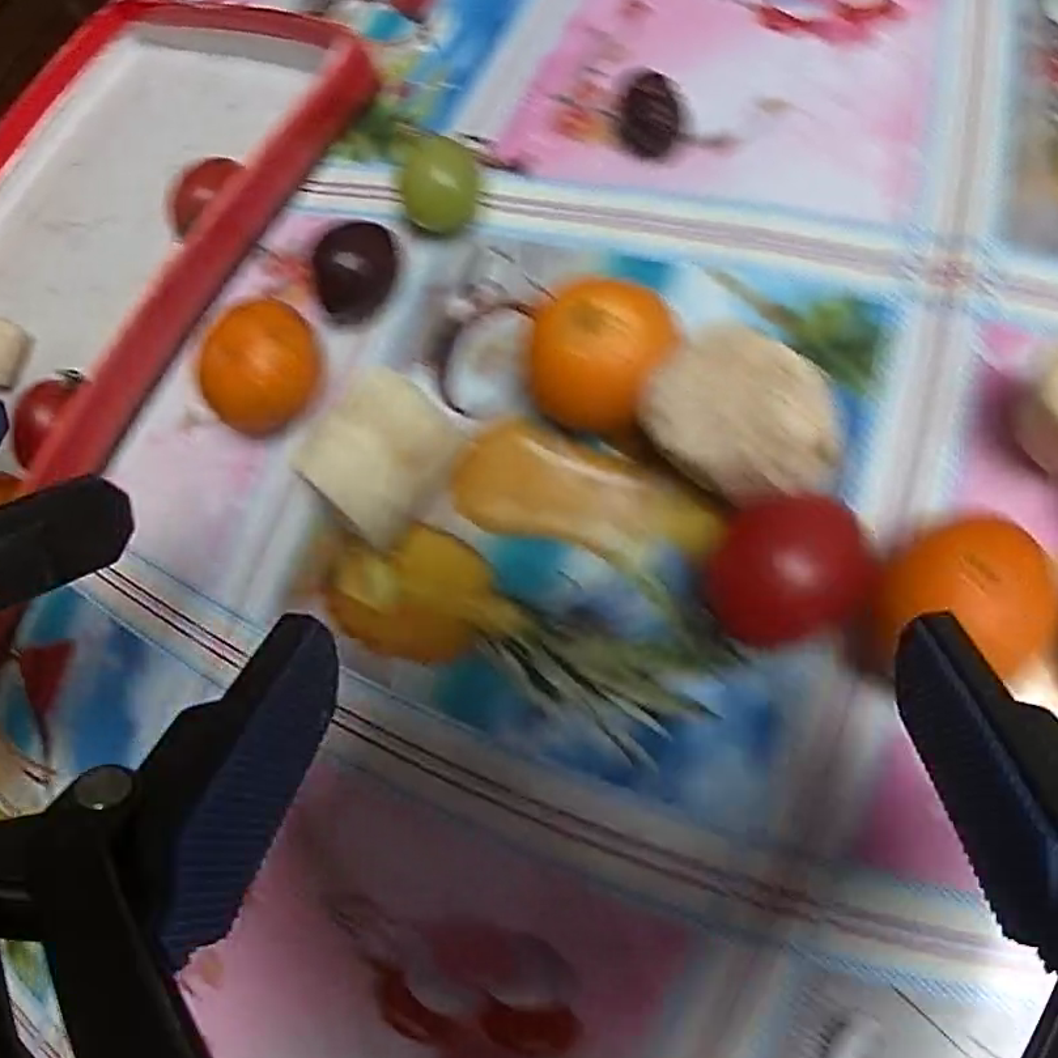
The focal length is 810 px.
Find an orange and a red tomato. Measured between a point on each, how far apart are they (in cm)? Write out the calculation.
Orange: pixel (603, 332), depth ≈ 16.4 cm
Red tomato: pixel (791, 568), depth ≈ 13.6 cm
Difference across the image ≈ 5.4 cm
Depth difference = 16.4 − 13.6 = 2.8 cm
Total distance = √(difference across the image² + depth difference²) = √(5.4² + 2.8²) = 6.1 cm
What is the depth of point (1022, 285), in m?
0.174
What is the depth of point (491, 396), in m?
0.197
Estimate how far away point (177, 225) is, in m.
0.228
